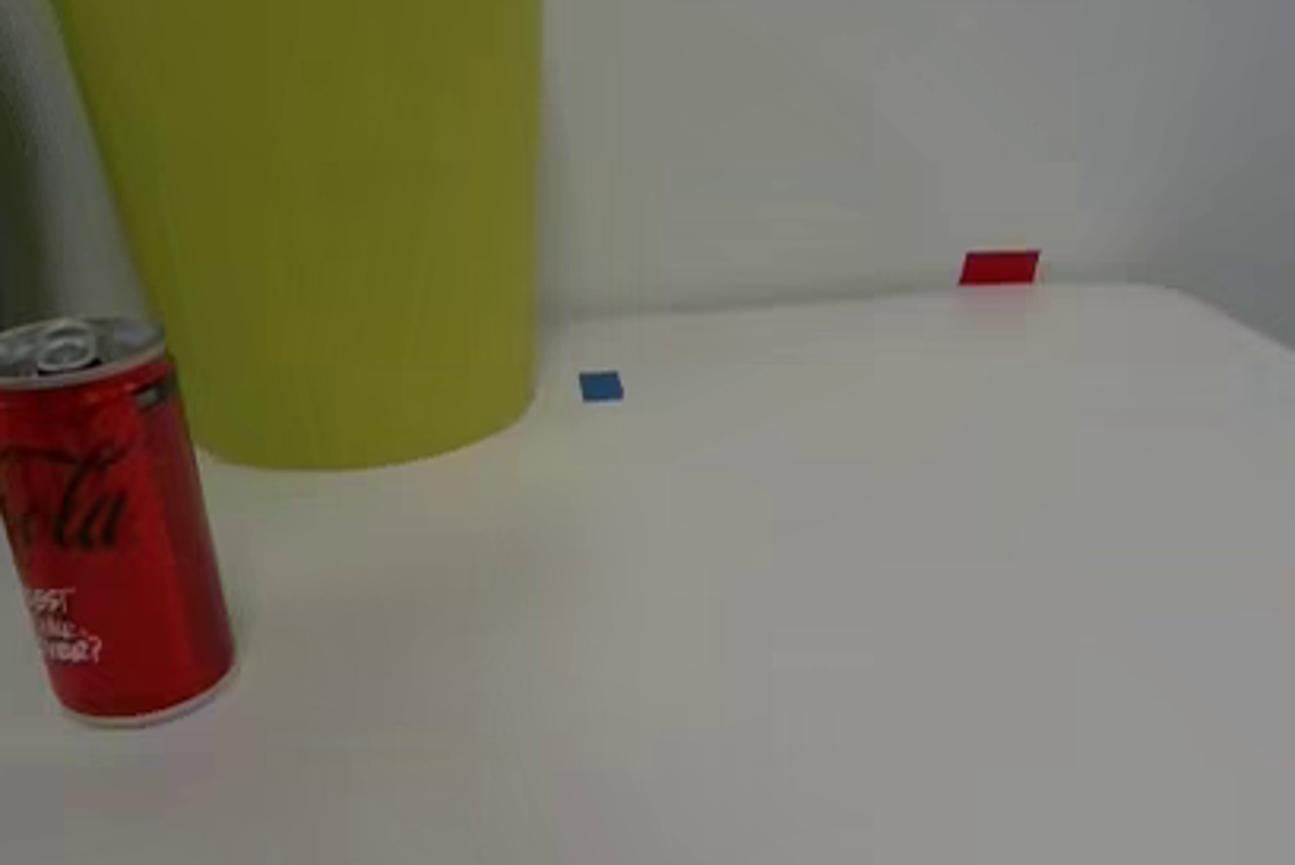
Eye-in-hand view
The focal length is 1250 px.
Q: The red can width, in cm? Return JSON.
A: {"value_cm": 5.0}
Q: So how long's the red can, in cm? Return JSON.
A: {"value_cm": 11.4}
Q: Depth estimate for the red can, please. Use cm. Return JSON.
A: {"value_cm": 32.1}
